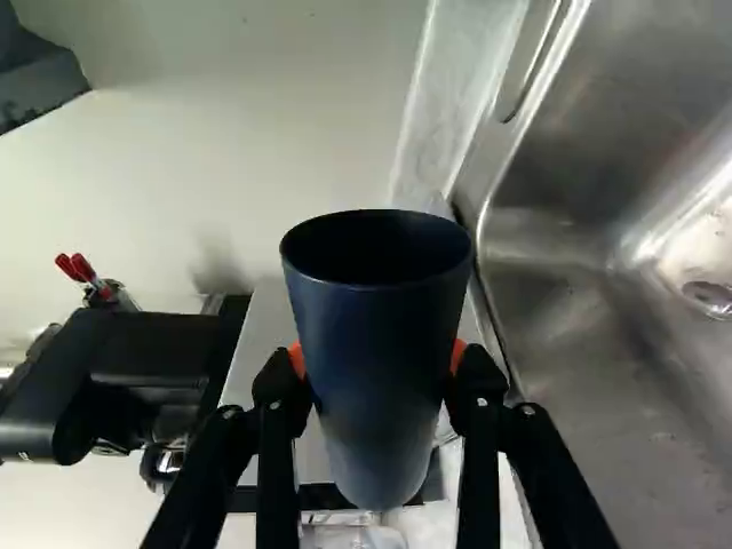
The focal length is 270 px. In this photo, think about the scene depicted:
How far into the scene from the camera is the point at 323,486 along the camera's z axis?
348mm

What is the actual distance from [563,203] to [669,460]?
262mm

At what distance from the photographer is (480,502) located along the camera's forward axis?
0.086 meters

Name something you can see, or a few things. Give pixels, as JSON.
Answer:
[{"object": "dark blue cup", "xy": [373, 419]}]

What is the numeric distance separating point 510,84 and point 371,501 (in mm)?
383

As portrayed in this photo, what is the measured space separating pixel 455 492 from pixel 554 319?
0.253 metres

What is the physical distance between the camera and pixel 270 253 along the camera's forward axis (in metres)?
0.595

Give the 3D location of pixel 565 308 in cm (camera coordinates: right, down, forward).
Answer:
(22.8, 2.9, 32.8)

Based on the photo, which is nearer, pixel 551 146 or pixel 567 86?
pixel 567 86

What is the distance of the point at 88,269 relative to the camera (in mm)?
468

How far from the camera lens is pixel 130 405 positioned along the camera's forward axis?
0.486m

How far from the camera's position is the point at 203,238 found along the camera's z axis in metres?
0.559

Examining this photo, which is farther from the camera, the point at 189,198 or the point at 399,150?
the point at 189,198

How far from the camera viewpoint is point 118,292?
21.10 inches

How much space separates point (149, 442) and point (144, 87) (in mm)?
609

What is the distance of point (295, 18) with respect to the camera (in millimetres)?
316

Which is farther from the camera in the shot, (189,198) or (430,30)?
(189,198)

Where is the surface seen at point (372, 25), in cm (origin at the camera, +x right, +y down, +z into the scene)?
(-0.5, -31.1, 32.4)
